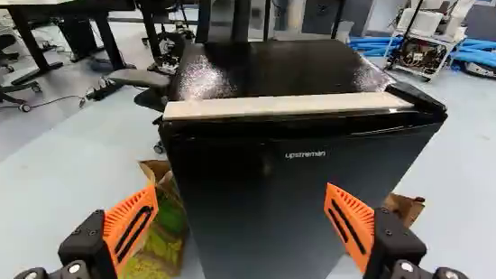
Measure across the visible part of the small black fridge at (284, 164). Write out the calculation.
Real span ≈ 44.1 cm
Edge pixels: (172, 168), (413, 161)
Apparent span = √((413 - 172)² + (168 - 161)²) = 241 px
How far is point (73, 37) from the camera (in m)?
2.618
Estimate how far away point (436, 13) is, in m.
1.895
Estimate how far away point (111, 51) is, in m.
1.827
